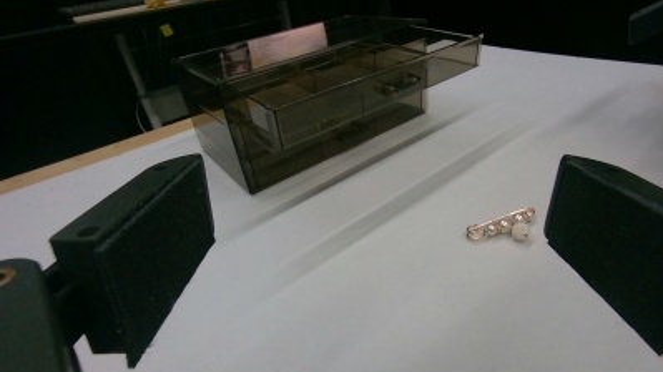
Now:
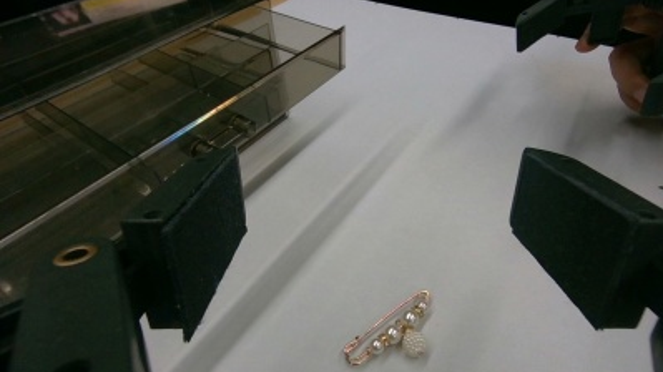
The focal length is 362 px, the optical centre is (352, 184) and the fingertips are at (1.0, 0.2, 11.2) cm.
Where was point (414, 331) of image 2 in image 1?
[522, 226]
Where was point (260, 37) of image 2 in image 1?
[415, 50]
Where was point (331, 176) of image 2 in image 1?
[458, 146]
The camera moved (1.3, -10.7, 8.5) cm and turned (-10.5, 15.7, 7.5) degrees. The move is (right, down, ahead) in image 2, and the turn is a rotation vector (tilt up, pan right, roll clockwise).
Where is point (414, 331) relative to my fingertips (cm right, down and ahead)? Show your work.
Match in image 1: (522, 226)
Lens distortion: small
With the camera's turn undone = (522, 226) rotated by (10.5, -15.7, -7.5) degrees = (412, 144)
Parallax in y = 144 - 331 = -187 px
Pixels from centre = 144 - 184 = -40 px
Depth = (focal length · move down - pixels from centre · move ahead) / parallax = (362 · (-10.7) - (-40) · 8.5) / (-187) = (-3873.4 - (-340)) / (-187) = -3533.4 / (-187) = 18.9 cm
Right of the camera = (x - centre x) · depth / focal length = (414 - 352) · 18.9 / 362 = 3.2 cm
Down from the camera = (y - centre y) · depth / focal length = (331 - 184) · 18.9 / 362 = 7.7 cm
Offset = (right, down, depth) - fingertips = (3.2, 7.7, 18.9) - (1.0, 0.2, 11.2) = (2.2, 7.5, 7.7) cm
Between the fingers? no
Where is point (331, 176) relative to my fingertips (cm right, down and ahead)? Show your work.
Match in image 1: (458, 146)
Lens distortion: small
With the camera's turn undone = (458, 146) rotated by (10.5, -15.7, -7.5) degrees = (348, 72)
Parallax in y = 72 - 176 = -104 px
Pixels from centre = 72 - 184 = -112 px
Depth = (focal length · move down - pixels from centre · move ahead) / parallax = (362 · (-10.7) - (-112) · 8.5) / (-104) = (-3873.4 - (-952)) / (-104) = -2921.4 / (-104) = 28.1 cm
Right of the camera = (x - centre x) · depth / focal length = (331 - 352) · 28.1 / 362 = -1.6 cm
Down from the camera = (y - centre y) · depth / focal length = (176 - 184) · 28.1 / 362 = -0.6 cm
Offset = (right, down, depth) - fingertips = (-1.6, -0.6, 28.1) - (1.0, 0.2, 11.2) = (-2.6, -0.8, 16.9) cm
Between the fingers? no
